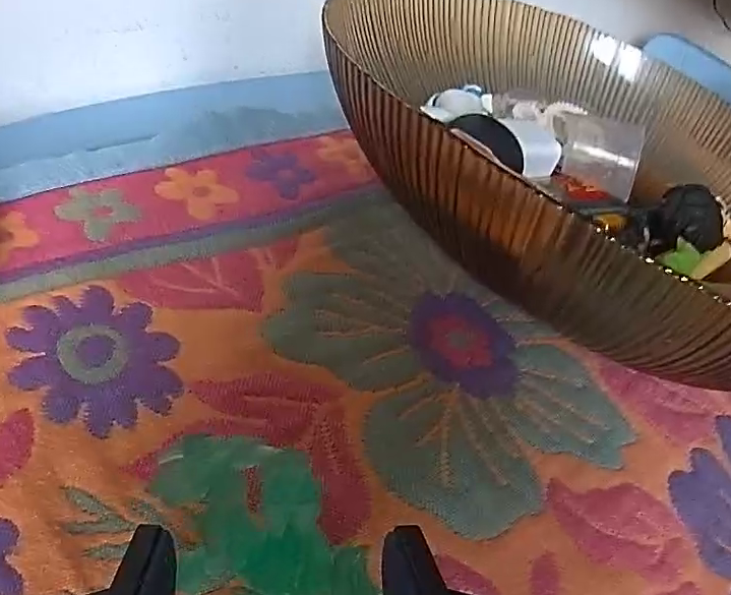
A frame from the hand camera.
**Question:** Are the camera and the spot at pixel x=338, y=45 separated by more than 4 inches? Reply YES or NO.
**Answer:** YES

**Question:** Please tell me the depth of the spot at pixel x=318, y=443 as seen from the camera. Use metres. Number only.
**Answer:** 0.161

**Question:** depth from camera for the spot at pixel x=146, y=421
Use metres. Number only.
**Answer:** 0.152

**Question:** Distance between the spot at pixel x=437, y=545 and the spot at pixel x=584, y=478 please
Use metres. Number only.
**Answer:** 0.055

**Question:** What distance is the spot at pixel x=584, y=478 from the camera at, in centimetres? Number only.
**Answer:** 17.3

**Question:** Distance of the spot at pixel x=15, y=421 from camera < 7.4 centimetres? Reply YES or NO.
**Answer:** NO

